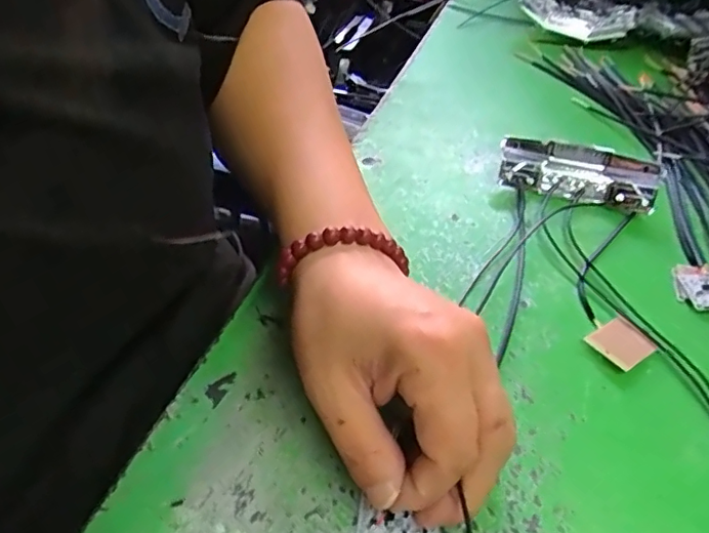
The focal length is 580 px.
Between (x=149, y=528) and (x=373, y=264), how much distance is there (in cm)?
13.9

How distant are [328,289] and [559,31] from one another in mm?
475

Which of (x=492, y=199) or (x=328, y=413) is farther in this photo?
(x=492, y=199)

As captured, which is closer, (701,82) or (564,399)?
(564,399)

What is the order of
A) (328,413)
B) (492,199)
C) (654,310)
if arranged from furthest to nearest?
(492,199), (654,310), (328,413)

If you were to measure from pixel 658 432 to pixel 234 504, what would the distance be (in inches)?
7.47

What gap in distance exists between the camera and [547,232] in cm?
35.4

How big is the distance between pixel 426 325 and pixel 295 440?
0.087 meters

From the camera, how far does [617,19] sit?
0.566 metres

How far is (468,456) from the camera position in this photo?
210 millimetres

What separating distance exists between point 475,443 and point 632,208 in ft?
0.747

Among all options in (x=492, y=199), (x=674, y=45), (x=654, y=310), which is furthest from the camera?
(x=674, y=45)

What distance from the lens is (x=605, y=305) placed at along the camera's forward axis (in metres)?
0.317

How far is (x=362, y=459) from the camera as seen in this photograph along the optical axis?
0.732 ft

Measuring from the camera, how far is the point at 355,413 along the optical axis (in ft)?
0.741

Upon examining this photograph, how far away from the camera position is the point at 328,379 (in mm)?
228

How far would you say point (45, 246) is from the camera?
0.178 m

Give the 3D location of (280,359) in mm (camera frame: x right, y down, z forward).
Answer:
(-36, 45, 285)

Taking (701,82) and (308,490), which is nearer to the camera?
(308,490)

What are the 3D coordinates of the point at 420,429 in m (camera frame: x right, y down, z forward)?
(0.024, 0.059, 0.211)

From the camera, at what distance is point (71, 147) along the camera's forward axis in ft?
0.582

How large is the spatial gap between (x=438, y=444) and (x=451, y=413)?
12 millimetres

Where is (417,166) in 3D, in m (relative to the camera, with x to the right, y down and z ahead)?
(0.043, -0.069, 0.404)
